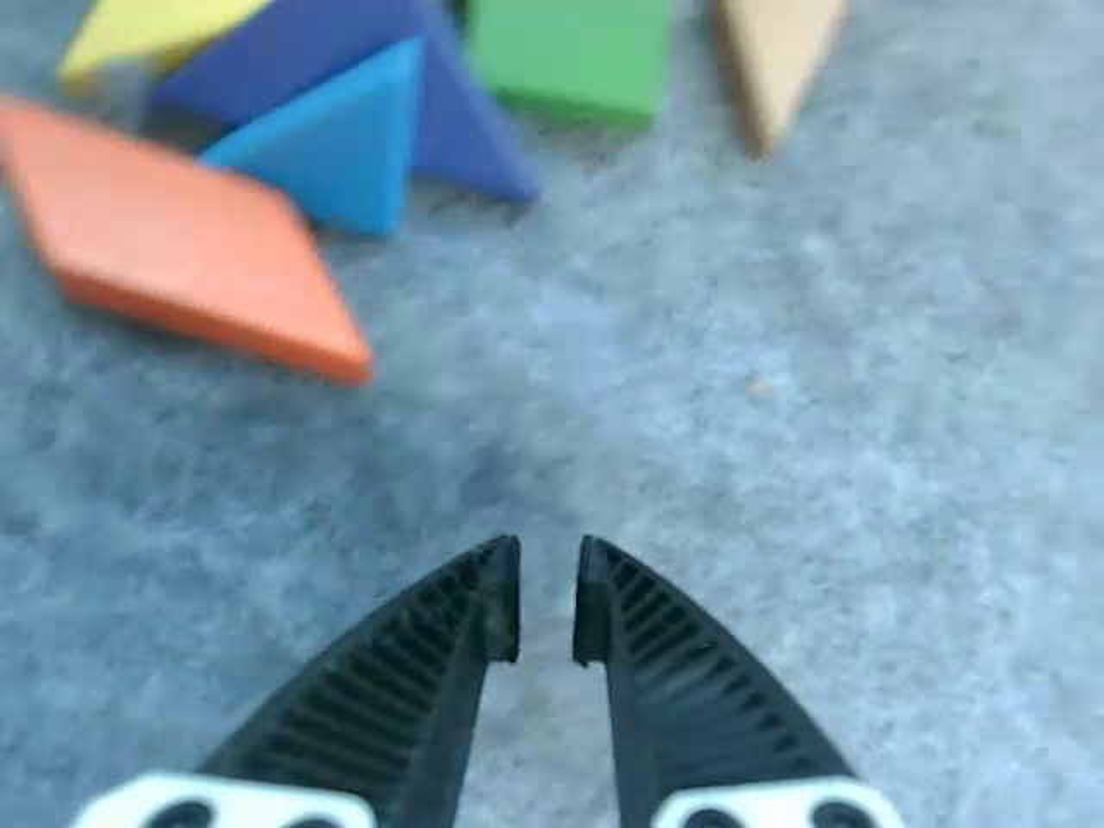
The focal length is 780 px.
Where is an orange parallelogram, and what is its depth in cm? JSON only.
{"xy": [181, 244], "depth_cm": 11.5}
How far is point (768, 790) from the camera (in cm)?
7.5
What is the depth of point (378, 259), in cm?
13.1
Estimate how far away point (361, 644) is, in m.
0.096
